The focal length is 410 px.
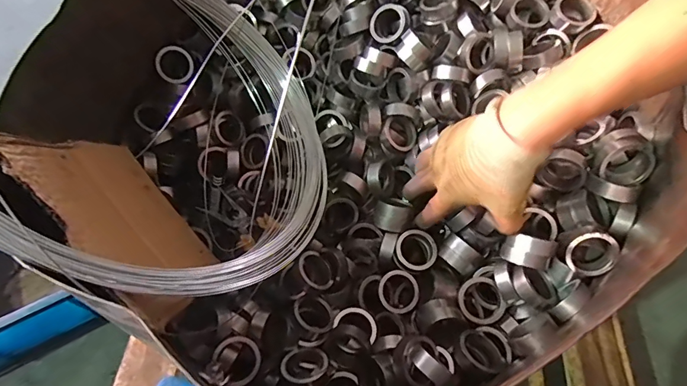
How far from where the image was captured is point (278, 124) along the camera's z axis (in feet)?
1.64

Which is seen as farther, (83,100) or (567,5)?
(567,5)

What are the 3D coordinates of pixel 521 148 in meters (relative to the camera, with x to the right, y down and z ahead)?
(0.136, -0.034, 0.311)

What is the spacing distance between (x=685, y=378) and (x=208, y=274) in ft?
2.63

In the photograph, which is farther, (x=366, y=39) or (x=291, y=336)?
(x=366, y=39)

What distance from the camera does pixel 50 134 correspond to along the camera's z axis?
1.209 feet

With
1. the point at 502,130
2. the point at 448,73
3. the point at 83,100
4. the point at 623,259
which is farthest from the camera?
the point at 448,73

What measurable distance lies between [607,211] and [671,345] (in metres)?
0.50

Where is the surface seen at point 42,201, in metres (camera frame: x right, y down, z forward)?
(-0.206, 0.006, 0.279)

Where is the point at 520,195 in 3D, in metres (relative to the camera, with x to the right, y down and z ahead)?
(0.147, 0.002, 0.339)

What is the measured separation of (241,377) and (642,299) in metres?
0.74

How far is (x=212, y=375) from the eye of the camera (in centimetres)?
34.4

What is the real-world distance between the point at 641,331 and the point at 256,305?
0.71m

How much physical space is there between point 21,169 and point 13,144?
25 millimetres

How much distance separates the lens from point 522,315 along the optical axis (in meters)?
0.40

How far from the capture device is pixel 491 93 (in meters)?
0.47

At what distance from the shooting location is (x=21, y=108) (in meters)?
0.34

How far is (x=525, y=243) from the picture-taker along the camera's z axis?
380 mm

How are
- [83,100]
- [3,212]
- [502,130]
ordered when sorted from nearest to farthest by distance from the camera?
[3,212] → [502,130] → [83,100]

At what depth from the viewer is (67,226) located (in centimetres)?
28.3

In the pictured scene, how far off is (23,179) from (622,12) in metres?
0.55

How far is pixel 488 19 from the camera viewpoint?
49.5cm

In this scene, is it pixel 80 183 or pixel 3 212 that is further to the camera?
pixel 80 183
